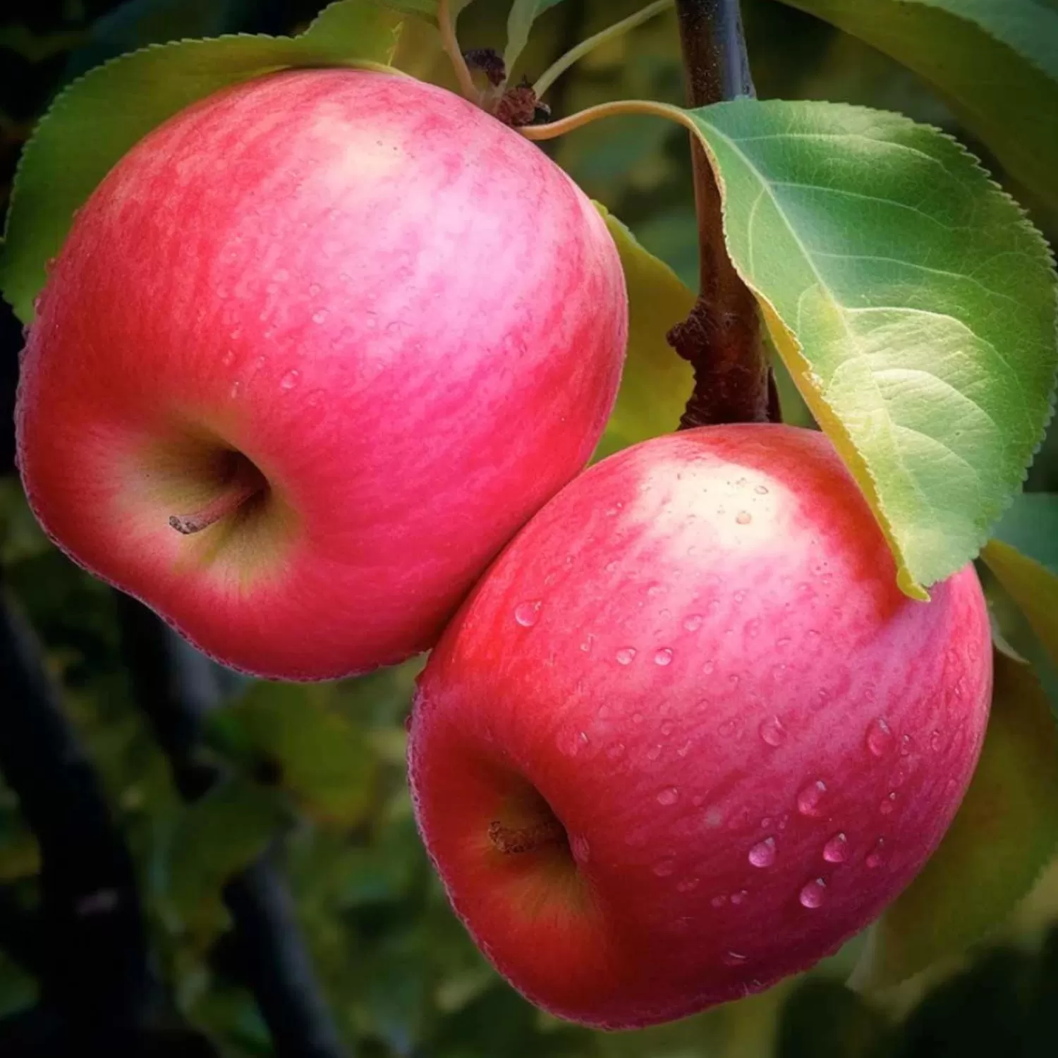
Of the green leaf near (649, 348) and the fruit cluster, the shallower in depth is the fruit cluster.
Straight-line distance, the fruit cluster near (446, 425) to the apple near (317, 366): 17 mm.
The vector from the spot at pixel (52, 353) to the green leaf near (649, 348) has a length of 93 mm.
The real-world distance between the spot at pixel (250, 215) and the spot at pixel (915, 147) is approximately 84 mm.
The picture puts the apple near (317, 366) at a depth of 239 mm.
